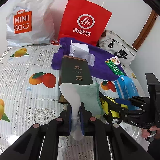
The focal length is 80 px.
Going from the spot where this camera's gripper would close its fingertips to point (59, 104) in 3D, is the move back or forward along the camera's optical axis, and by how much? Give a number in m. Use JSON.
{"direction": "forward", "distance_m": 0.052}

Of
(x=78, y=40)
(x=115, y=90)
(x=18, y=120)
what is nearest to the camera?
(x=18, y=120)

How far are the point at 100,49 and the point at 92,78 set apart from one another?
0.235 metres

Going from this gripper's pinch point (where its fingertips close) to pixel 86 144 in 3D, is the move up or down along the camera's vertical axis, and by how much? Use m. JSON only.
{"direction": "down", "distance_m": 0.111}

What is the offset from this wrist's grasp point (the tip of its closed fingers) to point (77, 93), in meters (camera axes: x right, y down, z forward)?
(0.005, -0.021, 0.002)

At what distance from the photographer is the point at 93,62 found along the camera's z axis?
1.003 feet

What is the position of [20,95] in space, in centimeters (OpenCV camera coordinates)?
(-15.3, 3.9, 14.8)

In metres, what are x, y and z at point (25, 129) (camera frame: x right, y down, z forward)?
(-0.121, 0.107, 0.107)

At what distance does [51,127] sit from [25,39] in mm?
341

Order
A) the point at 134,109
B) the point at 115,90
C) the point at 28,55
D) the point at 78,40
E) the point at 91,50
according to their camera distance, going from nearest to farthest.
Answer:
the point at 134,109
the point at 28,55
the point at 115,90
the point at 78,40
the point at 91,50

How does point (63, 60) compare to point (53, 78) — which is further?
point (53, 78)

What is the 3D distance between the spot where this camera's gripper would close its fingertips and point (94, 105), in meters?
0.040

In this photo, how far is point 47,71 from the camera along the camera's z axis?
0.226 meters

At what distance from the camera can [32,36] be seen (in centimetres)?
22.5

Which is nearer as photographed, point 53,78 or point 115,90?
point 53,78

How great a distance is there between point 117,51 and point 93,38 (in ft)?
0.594

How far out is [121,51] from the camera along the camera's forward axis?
433 mm

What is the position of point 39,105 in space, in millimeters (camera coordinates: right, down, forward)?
(-98, 60, 158)

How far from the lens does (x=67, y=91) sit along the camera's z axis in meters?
0.122

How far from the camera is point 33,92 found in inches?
6.71

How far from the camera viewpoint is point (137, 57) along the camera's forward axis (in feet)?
1.968

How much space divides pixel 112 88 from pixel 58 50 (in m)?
0.257

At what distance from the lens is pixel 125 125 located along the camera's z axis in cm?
20.4

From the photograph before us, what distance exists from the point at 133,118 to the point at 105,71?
0.652 feet

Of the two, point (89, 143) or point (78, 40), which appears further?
point (78, 40)

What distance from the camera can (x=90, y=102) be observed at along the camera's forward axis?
13.9cm

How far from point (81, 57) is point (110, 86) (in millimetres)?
172
